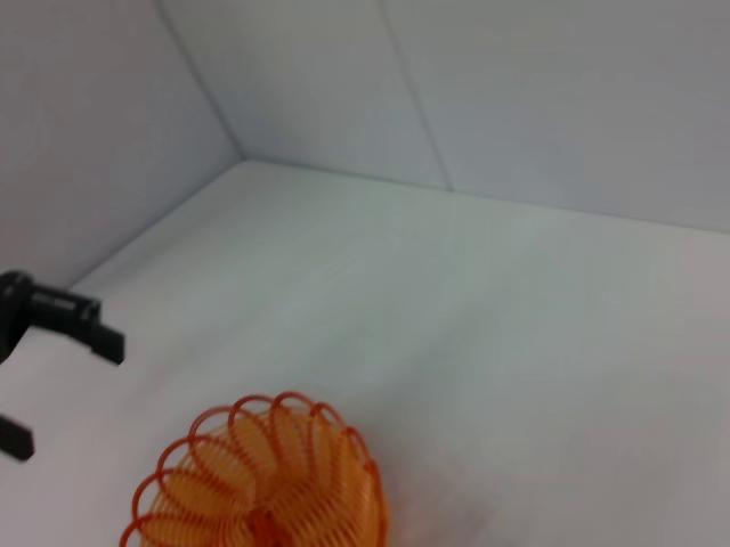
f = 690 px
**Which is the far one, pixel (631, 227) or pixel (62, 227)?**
Pixel (62, 227).

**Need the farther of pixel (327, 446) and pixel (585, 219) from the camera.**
Pixel (585, 219).

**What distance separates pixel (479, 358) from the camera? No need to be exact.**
42 cm.

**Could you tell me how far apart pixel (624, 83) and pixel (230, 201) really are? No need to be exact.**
51 cm.

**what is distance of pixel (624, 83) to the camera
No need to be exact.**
39 cm.

